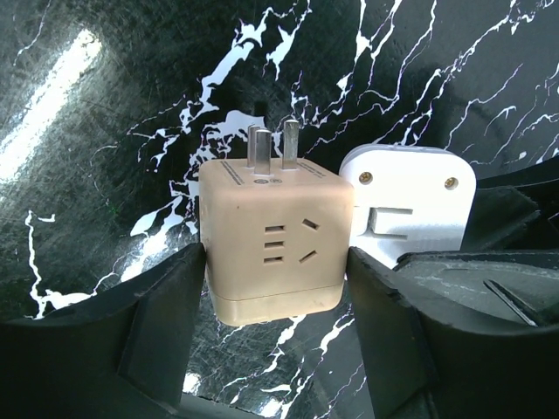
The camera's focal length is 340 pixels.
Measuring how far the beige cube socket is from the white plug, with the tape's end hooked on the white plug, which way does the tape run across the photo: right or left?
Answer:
left
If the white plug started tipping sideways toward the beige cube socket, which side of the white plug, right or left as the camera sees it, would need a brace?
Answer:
left
